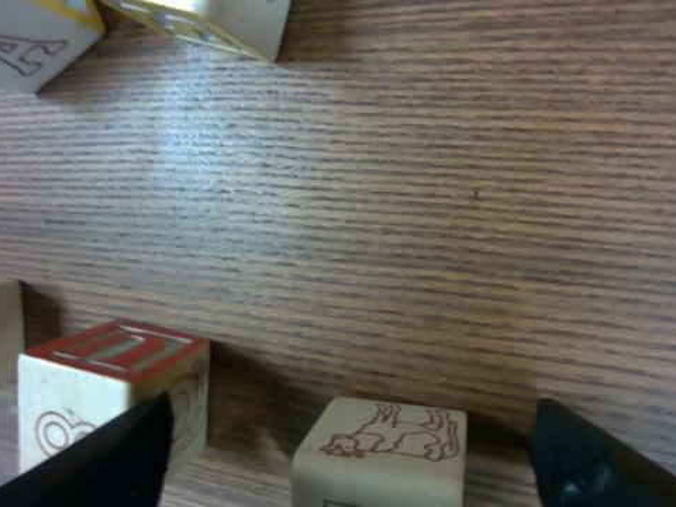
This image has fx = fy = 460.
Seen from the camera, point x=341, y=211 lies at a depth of 103 millimeters.
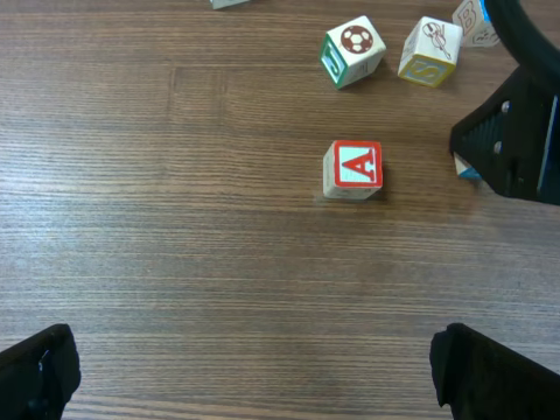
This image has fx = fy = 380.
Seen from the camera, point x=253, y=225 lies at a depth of 247 millimeters.
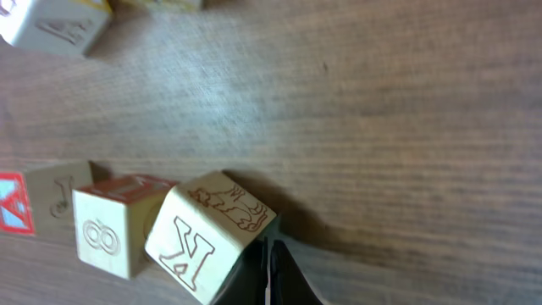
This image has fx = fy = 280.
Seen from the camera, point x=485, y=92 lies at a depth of 75 millimeters.
